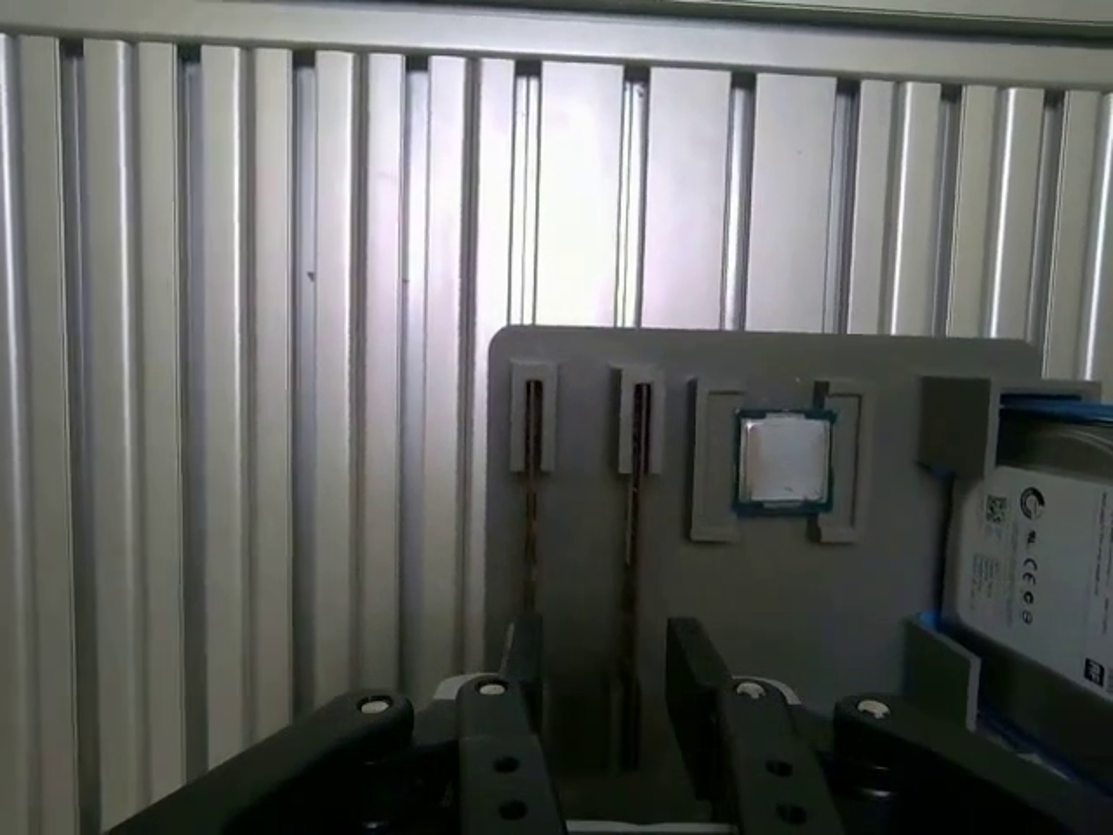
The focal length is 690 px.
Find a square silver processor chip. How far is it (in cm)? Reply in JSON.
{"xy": [783, 444], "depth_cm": 24.0}
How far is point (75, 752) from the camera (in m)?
0.257
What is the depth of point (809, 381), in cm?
24.9
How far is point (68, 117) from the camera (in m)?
0.241
